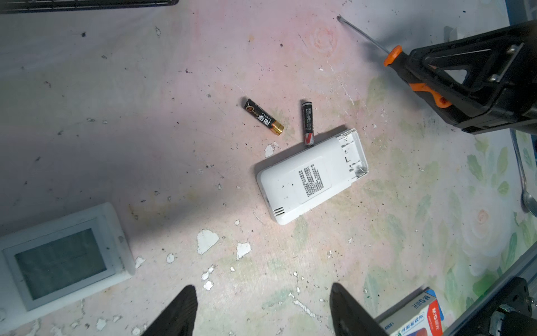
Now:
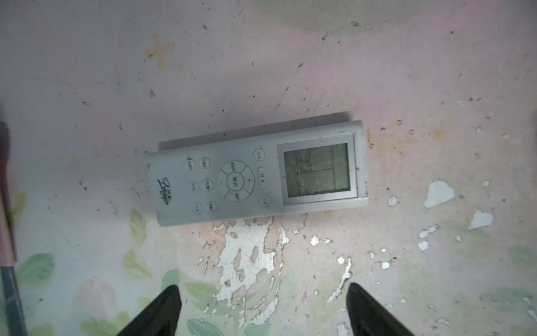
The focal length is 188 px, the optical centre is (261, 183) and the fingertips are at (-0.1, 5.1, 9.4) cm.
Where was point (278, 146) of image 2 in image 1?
[5, 250]
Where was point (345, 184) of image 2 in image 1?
[101, 265]
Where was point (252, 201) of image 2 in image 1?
out of view
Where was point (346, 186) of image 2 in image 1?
[101, 266]
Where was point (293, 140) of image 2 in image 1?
[24, 240]
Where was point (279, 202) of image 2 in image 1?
[20, 310]
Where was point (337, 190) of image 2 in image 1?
[92, 274]
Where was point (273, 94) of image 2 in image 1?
[9, 191]
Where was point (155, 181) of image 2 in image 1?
out of view
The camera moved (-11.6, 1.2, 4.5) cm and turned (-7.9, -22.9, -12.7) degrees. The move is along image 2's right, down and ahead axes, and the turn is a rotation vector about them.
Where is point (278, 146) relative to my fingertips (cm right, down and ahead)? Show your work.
In image 1: (5, 250)
Lens distortion: small
Corrected for the turn = (5, 250) rotated by (7.9, 22.9, 12.7) degrees = (148, 174)
Parallax in x = 148 - 278 = -130 px
Pixels from centre = 148 - 261 = -113 px
Depth = (focal length * move right - pixels from centre * move ahead) / parallax = (188 * (-11.6) - (-113) * 4.5) / (-130) = (-2180.8 - (-508.5)) / (-130) = -1672.3 / (-130) = 12.9 cm
Right of the camera ≈ 1.2 cm
Down from the camera ≈ -2.3 cm
From the fingertips = (right, down, depth) - fingertips = (1.2, -2.3, 12.9) - (-0.1, 5.1, 9.4) = (1.3, -7.4, 3.5) cm
Between the fingers? no
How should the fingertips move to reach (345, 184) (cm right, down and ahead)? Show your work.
In image 1: (101, 265)
Lens distortion: small
Corrected for the turn = (101, 265) rotated by (7.9, 22.9, 12.7) degrees = (197, 201)
Parallax in x = 197 - 345 = -148 px
Pixels from centre = 197 - 261 = -64 px
Depth = (focal length * move right - pixels from centre * move ahead) / parallax = (188 * (-11.6) - (-64) * 4.5) / (-148) = (-2180.8 - (-288)) / (-148) = -1892.8 / (-148) = 12.8 cm
Right of the camera = (x - centre x) * depth / focal length = (345 - 261) * 12.8 / 188 = 5.7 cm
Down from the camera = (y - centre y) * depth / focal length = (184 - 183) * 12.8 / 188 = 0.1 cm
From the fingertips = (right, down, depth) - fingertips = (5.7, 0.1, 12.8) - (-0.1, 5.1, 9.4) = (5.8, -5.0, 3.4) cm
Between the fingers? no
